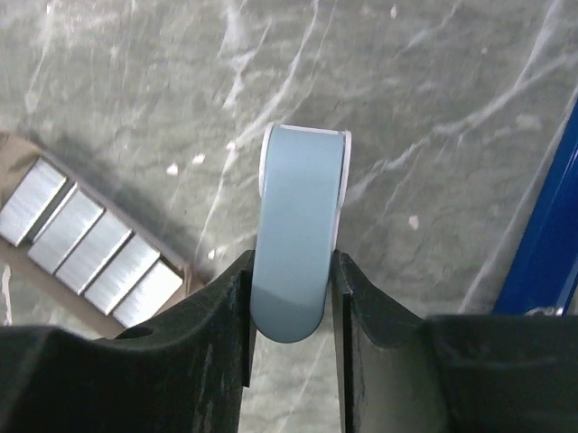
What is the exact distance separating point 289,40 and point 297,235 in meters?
0.072

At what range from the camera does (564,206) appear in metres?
0.133

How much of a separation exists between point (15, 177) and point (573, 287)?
207mm

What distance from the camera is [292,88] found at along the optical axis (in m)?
0.141

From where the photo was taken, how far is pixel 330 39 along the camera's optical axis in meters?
0.137

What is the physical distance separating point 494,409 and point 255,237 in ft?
0.417

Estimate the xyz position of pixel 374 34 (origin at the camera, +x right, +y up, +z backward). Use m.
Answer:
(0.030, 0.064, -0.135)

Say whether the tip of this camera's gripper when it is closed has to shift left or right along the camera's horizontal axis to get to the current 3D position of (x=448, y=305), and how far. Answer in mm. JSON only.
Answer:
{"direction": "right", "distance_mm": 60}

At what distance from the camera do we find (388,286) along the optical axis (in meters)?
0.152

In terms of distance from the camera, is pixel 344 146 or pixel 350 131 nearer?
pixel 344 146

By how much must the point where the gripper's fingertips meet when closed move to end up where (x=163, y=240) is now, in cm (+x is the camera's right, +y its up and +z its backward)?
(-5.3, 0.9, -0.7)

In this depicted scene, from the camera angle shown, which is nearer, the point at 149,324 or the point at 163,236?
the point at 149,324

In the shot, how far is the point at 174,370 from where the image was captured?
0.202 feet

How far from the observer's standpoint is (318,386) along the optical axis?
16.3cm

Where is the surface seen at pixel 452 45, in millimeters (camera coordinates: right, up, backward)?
(57, 60, -133)

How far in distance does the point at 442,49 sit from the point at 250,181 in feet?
0.274

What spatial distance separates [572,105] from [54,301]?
0.701ft

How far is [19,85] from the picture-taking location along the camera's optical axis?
0.149 m

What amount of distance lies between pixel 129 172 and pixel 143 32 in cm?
5.1

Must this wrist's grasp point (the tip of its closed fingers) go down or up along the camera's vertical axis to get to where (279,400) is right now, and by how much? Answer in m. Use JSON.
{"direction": "down", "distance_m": 0.060}

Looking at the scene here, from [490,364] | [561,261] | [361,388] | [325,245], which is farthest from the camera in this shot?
[561,261]

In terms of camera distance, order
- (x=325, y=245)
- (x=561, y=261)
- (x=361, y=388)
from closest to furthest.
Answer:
(x=361, y=388) → (x=325, y=245) → (x=561, y=261)

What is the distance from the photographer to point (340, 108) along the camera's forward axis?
0.141 metres

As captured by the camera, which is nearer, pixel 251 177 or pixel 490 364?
pixel 490 364

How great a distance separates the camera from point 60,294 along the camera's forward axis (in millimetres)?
157

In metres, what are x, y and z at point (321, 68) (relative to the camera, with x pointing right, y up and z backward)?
(0.012, 0.053, -0.139)

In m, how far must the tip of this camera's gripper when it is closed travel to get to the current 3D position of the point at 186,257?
0.044
